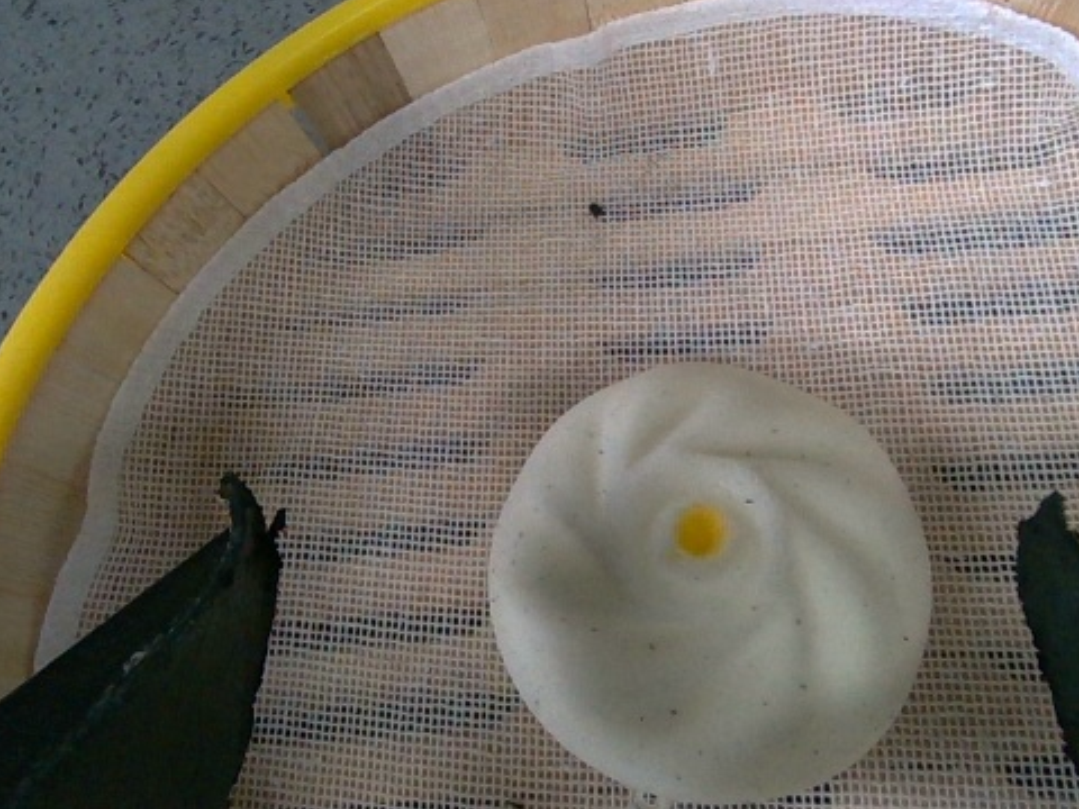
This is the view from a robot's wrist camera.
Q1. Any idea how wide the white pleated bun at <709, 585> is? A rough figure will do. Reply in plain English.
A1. I'd say 55 millimeters.

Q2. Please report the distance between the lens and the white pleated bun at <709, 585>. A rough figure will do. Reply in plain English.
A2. The camera is 102 millimeters from the white pleated bun at <709, 585>.

